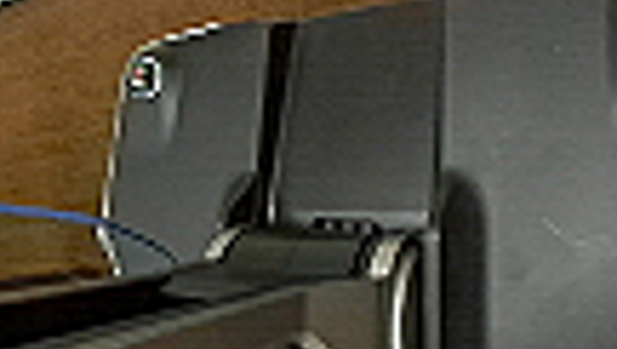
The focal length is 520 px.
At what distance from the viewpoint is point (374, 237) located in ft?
1.306

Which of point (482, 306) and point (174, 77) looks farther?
point (174, 77)

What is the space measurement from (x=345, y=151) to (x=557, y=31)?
0.219 m

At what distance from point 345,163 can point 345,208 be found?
0.048 meters

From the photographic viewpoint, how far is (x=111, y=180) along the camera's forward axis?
2.159ft

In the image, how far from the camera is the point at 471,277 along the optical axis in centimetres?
42.6

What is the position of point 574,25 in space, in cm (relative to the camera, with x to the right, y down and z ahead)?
(21.3, -12.0, 42.3)

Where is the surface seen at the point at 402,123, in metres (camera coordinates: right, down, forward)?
(0.093, -0.051, 0.515)

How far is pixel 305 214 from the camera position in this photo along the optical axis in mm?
544

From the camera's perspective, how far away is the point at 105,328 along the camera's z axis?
193mm

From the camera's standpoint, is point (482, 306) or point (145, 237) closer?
point (482, 306)

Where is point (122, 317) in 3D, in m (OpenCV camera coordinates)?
(-0.097, 0.075, 0.266)

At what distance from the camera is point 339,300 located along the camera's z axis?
0.326 meters

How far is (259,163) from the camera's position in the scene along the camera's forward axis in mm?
549

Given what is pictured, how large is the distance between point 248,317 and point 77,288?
88 millimetres

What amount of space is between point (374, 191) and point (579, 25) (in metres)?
0.224

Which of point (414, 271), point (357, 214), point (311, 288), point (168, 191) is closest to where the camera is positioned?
point (311, 288)

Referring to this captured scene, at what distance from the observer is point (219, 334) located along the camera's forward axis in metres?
0.233

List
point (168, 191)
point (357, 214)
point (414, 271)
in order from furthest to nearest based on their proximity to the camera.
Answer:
point (168, 191) → point (357, 214) → point (414, 271)

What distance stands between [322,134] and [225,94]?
0.123 meters

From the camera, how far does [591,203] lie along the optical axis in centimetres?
40.4

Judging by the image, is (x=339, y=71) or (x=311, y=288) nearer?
(x=311, y=288)

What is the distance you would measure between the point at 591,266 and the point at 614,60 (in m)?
0.159
